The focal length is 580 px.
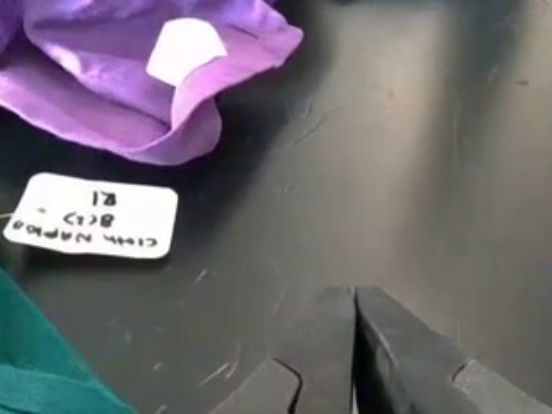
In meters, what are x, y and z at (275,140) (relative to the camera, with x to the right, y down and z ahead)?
(0.000, -0.026, 0.231)

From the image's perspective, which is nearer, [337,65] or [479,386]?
[479,386]

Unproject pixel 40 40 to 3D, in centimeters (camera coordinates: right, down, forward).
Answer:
(-8.5, -6.0, 21.4)

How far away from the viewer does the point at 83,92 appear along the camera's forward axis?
0.217 metres

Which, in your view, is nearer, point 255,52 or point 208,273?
point 208,273

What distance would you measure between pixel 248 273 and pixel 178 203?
1.52 inches

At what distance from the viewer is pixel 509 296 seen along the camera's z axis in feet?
0.601

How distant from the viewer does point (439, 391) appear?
0.065m

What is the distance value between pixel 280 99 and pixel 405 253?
0.093m

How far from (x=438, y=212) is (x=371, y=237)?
1.15 inches

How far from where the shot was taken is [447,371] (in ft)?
0.226

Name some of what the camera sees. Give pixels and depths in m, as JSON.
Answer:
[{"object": "white label", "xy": [94, 221], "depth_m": 0.192}]

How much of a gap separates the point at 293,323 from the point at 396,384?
0.332 ft

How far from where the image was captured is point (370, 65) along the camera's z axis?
0.273 meters

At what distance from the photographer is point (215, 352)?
0.540 ft

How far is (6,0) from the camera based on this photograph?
210 millimetres

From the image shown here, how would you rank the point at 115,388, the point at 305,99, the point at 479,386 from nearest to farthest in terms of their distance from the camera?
1. the point at 479,386
2. the point at 115,388
3. the point at 305,99

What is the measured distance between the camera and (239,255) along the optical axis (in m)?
0.189
